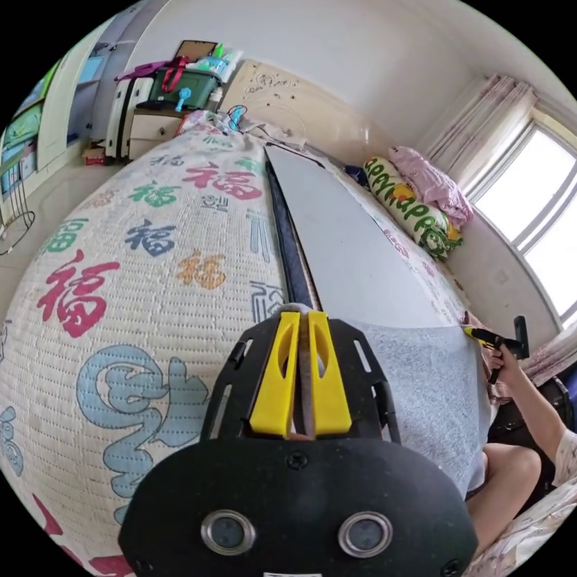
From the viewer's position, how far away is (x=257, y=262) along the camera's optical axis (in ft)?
1.08

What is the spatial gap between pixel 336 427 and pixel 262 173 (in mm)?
772

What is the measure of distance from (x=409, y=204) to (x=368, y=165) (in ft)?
2.26

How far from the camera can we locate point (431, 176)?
1.08m

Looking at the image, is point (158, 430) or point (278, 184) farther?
point (278, 184)

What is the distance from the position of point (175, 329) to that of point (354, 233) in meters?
0.56

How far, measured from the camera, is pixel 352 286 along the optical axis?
385mm

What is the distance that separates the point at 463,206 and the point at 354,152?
4.061 ft

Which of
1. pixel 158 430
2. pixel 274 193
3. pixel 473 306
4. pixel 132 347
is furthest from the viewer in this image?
pixel 473 306

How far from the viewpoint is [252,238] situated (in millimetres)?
367

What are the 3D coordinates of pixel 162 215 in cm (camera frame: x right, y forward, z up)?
(-24.0, 31.5, 14.2)

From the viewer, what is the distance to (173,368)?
7.04 inches

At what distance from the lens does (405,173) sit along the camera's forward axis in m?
1.31

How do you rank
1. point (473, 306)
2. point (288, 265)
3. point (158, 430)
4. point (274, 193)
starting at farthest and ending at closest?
point (473, 306)
point (274, 193)
point (288, 265)
point (158, 430)

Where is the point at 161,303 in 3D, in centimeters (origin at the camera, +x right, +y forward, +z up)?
(-16.1, 21.7, -1.6)

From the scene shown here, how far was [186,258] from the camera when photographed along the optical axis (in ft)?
0.91

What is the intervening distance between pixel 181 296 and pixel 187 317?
1.27 inches

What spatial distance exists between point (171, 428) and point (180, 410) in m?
0.02

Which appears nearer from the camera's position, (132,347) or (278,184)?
(132,347)

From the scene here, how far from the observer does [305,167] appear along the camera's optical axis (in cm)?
96.3

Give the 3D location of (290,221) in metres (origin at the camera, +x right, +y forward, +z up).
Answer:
(0.003, 0.462, 0.164)

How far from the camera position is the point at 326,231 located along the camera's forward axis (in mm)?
495
